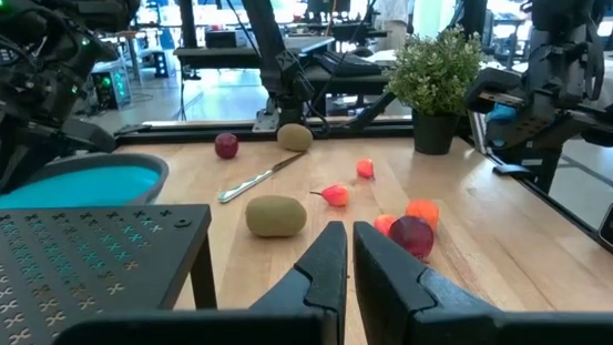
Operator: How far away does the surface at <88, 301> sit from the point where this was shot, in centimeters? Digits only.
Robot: 14.8
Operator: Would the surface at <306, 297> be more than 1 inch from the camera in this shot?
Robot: Yes
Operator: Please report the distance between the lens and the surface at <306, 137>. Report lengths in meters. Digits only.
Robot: 0.680
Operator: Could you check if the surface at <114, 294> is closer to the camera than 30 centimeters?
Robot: Yes
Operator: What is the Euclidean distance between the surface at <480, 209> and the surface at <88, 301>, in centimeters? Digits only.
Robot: 45.7
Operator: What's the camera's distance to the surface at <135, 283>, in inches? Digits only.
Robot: 6.2
